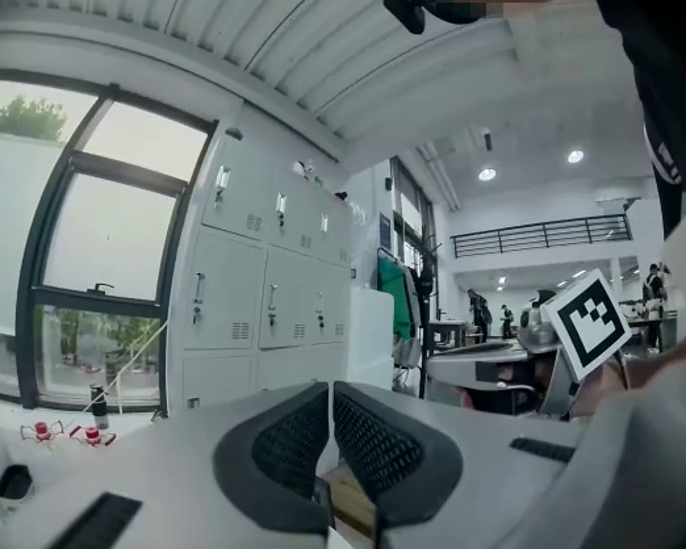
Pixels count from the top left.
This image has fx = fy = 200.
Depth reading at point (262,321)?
79.8 cm.
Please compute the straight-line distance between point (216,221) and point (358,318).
95.0 cm.
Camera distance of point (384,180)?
303.4 cm.
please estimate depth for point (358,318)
124.0 cm.
